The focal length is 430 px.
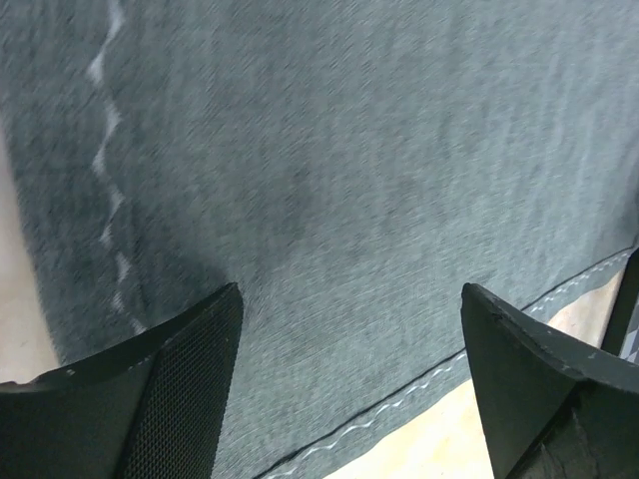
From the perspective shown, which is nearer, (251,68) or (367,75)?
(251,68)

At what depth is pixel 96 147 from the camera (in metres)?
0.120

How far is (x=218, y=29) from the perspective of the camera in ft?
0.424

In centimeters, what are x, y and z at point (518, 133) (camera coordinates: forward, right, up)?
(24.3, 11.7, 6.2)

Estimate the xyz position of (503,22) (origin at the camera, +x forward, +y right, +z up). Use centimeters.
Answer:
(20.8, 9.2, 10.9)

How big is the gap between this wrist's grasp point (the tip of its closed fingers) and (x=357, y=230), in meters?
0.044

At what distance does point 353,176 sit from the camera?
0.176m

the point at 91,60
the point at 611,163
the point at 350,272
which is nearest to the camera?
the point at 91,60

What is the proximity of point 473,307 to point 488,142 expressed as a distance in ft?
0.428

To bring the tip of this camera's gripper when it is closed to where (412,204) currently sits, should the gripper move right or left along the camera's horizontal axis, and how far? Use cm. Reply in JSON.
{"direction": "right", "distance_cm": 3.3}

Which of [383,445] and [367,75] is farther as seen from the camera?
[383,445]

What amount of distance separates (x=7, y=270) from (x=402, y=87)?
15.0cm

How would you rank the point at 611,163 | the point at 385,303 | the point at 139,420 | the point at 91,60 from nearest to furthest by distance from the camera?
1. the point at 139,420
2. the point at 91,60
3. the point at 385,303
4. the point at 611,163

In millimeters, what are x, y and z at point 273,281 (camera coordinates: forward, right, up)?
(167, -17, -16)

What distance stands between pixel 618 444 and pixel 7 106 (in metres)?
0.140

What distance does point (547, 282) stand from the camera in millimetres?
326

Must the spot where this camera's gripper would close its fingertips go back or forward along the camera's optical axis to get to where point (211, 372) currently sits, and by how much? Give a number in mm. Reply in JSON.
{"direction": "back", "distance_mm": 32}

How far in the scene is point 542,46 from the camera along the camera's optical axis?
0.768ft

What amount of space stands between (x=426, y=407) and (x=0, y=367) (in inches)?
8.30

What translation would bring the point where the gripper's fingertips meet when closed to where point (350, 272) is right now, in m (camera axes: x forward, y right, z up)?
(0.042, 0.003, 0.005)

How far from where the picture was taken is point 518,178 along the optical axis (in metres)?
0.257

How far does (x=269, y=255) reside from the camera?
163mm

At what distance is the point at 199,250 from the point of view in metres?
0.145

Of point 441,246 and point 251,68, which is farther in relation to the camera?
point 441,246

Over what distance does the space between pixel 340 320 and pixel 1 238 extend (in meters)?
0.127

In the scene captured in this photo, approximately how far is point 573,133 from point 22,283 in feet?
1.041

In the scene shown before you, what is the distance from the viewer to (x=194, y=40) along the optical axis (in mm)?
126
